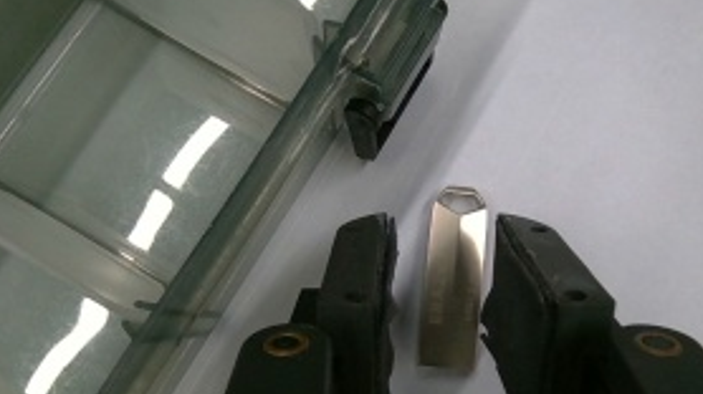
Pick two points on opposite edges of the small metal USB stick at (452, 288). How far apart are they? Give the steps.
Real span ≈ 3.8 cm
Opposite edges: (443, 367), (465, 187)
Apparent span = √((465 - 443)² + (367 - 187)²) = 181 px
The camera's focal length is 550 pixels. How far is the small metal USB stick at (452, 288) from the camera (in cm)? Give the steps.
Distance = focal length × real span / apparent span = 550 × 3.8 / 181 = 11.5 cm
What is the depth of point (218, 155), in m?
0.118
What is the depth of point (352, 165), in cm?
12.0
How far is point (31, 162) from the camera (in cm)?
11.5
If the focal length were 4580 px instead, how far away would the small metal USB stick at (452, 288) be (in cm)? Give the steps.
Distance = focal length × real span / apparent span = 4580 × 3.8 / 181 = 96.2 cm
